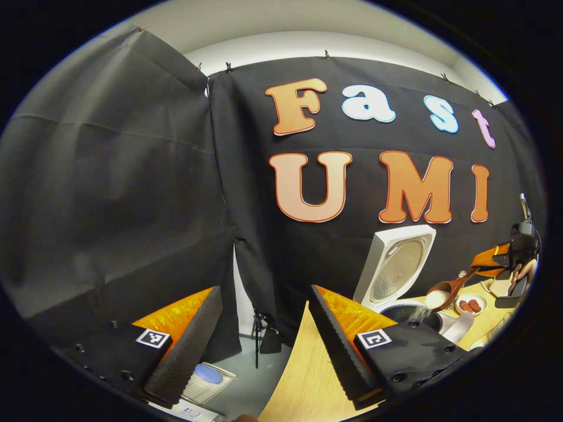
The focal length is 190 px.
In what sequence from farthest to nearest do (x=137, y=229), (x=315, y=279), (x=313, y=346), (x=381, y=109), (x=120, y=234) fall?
(x=315, y=279) → (x=381, y=109) → (x=313, y=346) → (x=137, y=229) → (x=120, y=234)

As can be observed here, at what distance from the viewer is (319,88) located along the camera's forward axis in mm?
663

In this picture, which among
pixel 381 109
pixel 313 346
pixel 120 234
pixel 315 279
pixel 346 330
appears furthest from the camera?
pixel 315 279

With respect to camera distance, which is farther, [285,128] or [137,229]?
[285,128]

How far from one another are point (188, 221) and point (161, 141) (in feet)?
1.048

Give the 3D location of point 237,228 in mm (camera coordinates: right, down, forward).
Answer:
(-206, 96, 864)

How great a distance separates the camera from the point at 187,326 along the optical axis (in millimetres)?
77

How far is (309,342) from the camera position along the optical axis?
1.472ft

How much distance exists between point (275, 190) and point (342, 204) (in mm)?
291

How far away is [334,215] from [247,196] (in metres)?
0.400

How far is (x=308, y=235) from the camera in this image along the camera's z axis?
785mm

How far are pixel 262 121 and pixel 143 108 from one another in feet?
1.710

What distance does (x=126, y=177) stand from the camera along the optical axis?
1.125 ft

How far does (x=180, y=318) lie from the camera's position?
0.084 metres

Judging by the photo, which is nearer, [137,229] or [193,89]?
[137,229]

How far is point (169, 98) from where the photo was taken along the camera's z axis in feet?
1.613

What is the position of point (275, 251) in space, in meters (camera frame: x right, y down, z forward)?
(-0.025, 0.227, 0.897)

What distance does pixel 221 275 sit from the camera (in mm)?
732

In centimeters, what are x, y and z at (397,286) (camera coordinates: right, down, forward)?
(32.5, 23.1, 40.6)

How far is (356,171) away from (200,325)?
72.1 cm

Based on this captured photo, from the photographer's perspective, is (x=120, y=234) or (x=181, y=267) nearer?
(x=120, y=234)

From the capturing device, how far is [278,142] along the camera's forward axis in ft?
2.497

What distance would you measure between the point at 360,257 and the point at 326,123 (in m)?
0.635
